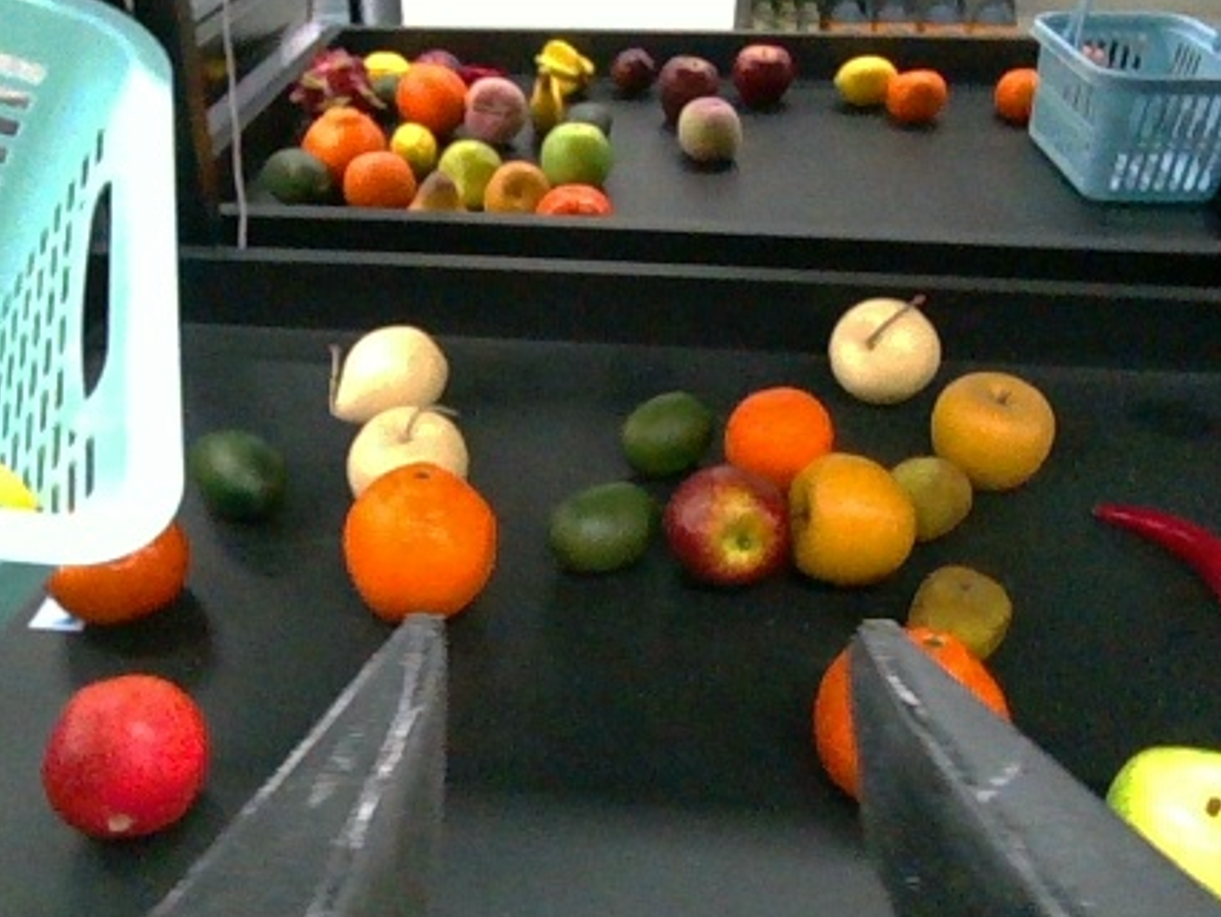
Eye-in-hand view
The span of the red apple at (723, 522) from edge to edge is 77 mm.
Between the red apple at (723, 522) and the small blue basket at (1153, 90), the lens is nearest to the red apple.
The distance from the camera to the red chili at (1202, 565) is 760 mm.
